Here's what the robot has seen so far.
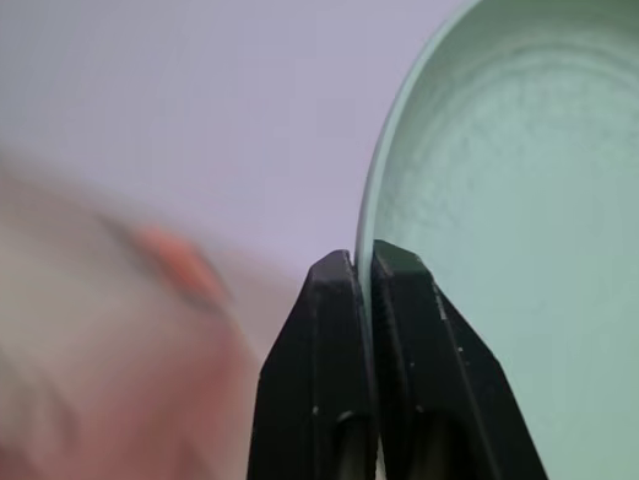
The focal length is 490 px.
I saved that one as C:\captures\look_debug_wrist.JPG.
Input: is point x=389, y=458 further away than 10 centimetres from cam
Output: no
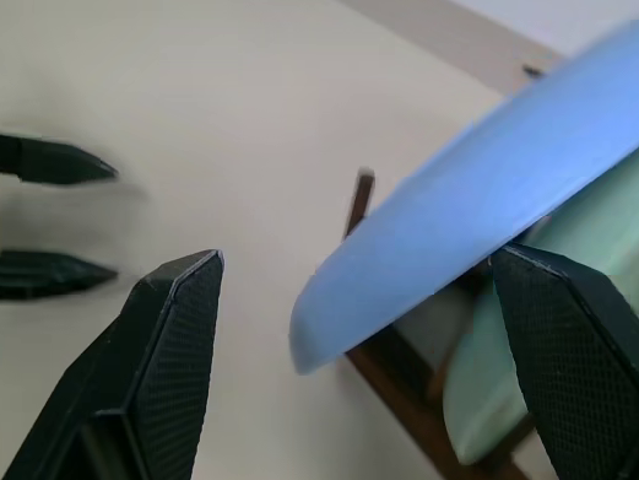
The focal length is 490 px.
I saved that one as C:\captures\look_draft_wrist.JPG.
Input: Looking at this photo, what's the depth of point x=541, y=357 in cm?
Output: 8.0 centimetres
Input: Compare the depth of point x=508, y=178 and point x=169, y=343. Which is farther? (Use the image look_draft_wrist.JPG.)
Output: point x=508, y=178
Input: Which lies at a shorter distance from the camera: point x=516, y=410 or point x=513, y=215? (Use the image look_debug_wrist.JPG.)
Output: point x=516, y=410
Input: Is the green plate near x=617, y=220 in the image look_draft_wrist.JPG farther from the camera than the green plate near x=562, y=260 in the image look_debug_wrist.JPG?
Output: no
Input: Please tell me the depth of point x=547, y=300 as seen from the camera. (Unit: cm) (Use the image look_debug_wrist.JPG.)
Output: 12.9 centimetres
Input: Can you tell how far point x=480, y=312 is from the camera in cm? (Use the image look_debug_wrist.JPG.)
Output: 12.3 centimetres
